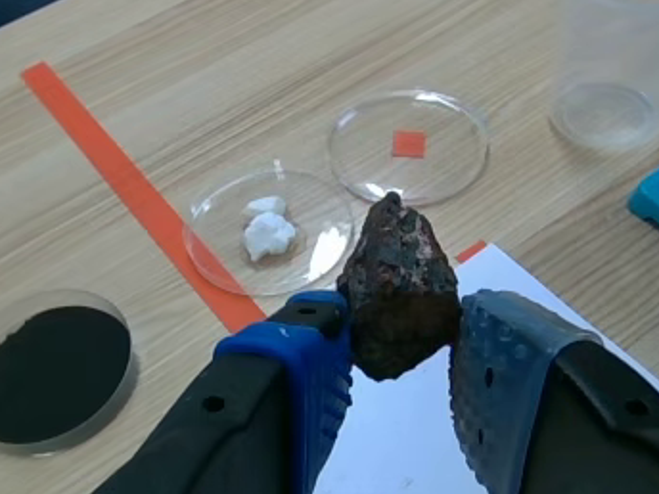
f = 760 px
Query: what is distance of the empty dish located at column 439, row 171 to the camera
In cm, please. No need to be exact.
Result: 43
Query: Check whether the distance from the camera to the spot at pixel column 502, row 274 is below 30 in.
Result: Yep
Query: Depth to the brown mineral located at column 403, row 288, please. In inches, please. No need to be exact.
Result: 6
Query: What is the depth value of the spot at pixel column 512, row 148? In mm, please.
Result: 437
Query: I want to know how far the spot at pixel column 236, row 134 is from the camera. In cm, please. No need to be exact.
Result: 47
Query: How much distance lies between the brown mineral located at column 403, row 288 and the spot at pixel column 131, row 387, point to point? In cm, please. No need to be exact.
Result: 24
